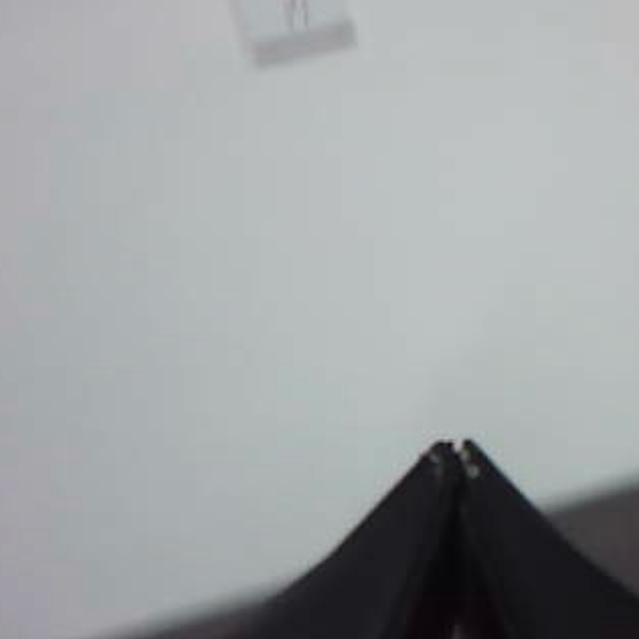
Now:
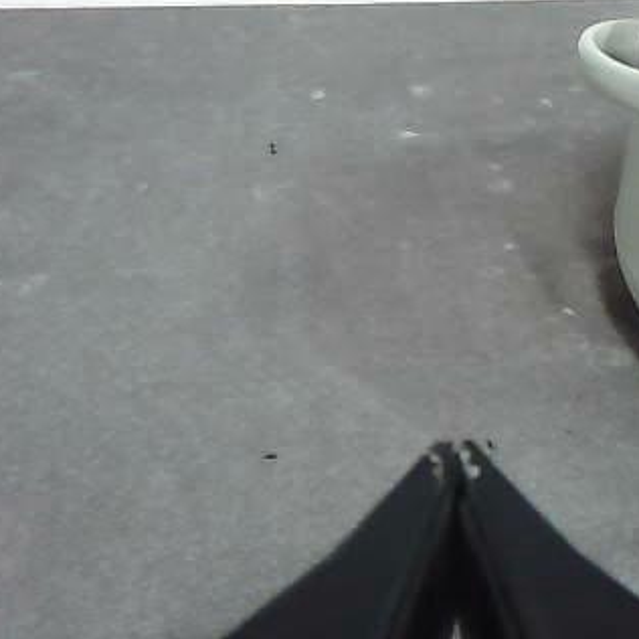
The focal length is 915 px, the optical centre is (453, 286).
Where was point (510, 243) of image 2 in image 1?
out of view
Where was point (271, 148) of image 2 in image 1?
out of view
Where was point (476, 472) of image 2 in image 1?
on the gripper
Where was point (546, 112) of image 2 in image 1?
out of view
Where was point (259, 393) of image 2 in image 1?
out of view
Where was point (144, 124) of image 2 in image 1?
out of view
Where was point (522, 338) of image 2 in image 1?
out of view
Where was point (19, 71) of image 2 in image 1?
out of view
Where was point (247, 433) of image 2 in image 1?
out of view
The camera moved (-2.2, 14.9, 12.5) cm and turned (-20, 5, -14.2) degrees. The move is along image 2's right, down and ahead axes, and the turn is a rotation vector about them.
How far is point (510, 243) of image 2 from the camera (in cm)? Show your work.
Match in image 1: out of view, so can't triangulate
Depth by eye ≈ 42.1 cm
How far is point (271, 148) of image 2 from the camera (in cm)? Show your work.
Match in image 1: out of view, so can't triangulate
Depth by eye ≈ 49.9 cm
